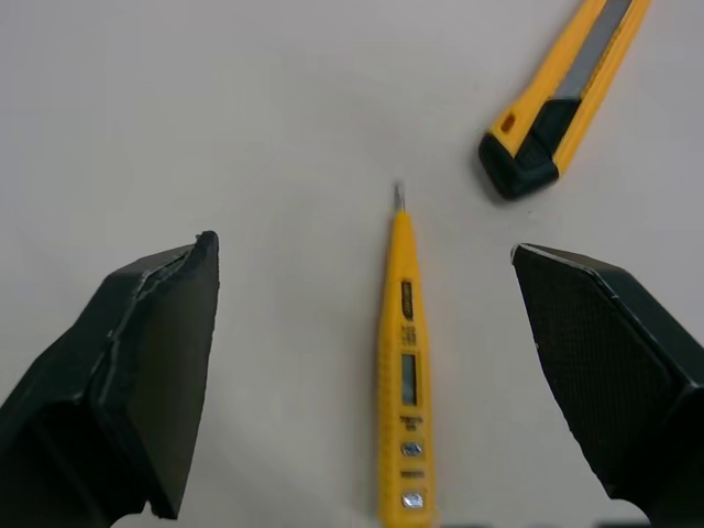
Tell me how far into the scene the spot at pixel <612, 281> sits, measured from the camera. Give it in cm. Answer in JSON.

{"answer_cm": 6.9}

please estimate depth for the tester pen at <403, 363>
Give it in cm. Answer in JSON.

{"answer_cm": 14.5}

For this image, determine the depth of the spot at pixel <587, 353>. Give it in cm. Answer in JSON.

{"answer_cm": 7.0}

